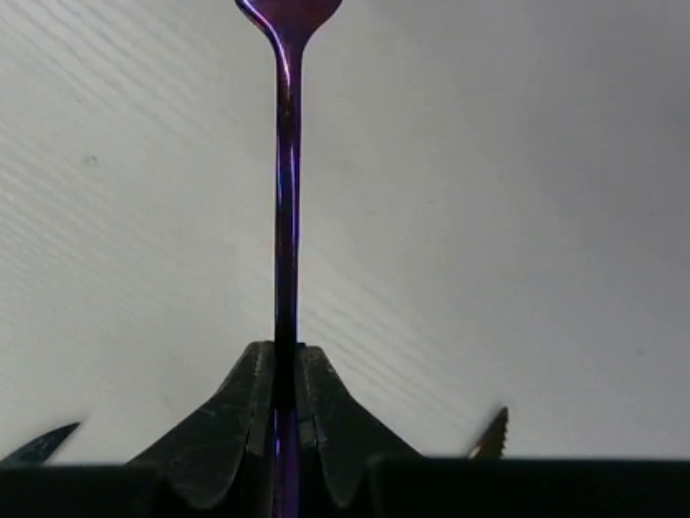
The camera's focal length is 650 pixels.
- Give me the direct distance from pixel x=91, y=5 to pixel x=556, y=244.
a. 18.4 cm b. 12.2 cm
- a.
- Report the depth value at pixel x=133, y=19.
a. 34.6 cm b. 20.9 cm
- b.
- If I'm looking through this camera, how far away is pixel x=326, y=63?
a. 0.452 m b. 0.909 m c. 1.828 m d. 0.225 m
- d.
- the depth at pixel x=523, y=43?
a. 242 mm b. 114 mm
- a.
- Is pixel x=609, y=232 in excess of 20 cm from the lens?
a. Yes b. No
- a.
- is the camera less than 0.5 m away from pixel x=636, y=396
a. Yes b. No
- a.
